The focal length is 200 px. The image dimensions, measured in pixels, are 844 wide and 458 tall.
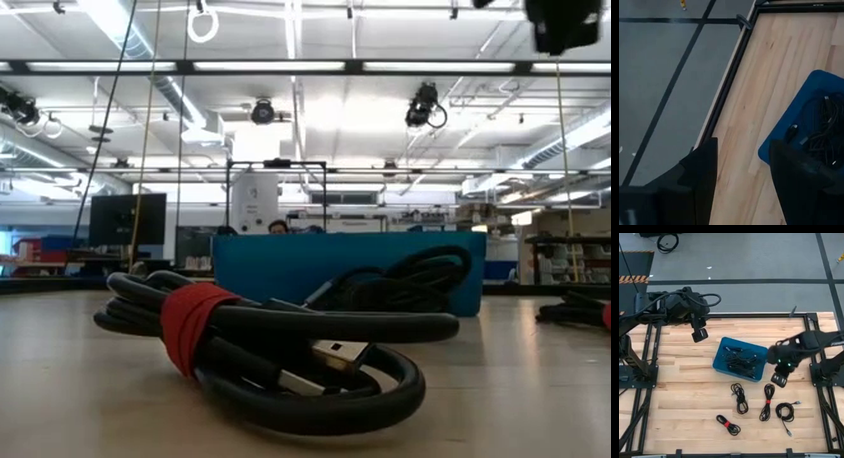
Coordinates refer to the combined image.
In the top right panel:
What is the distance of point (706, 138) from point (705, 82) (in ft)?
4.26

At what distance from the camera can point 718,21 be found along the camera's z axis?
2090 millimetres

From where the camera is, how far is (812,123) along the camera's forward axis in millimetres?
496

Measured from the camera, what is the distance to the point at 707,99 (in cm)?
174.0

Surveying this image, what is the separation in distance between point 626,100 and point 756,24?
182.9 cm

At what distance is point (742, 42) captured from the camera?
677 millimetres

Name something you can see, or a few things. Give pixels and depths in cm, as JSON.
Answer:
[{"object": "black frame rail", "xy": [727, 81], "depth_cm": 63.5}]

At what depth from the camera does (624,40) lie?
2544 mm

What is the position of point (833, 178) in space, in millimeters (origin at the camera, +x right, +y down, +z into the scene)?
(33, 21, 65)

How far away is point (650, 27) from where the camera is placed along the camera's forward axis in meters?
2.49

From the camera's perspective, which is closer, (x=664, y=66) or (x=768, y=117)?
(x=768, y=117)

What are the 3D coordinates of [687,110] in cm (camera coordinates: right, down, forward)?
(-38.7, -1.9, 177.0)

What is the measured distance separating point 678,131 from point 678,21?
54.03 inches

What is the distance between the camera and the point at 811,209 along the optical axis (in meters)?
0.07

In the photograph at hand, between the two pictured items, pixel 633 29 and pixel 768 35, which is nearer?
pixel 768 35

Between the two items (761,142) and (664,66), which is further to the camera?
(664,66)

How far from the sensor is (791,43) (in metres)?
0.62

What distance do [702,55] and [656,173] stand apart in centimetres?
116.3
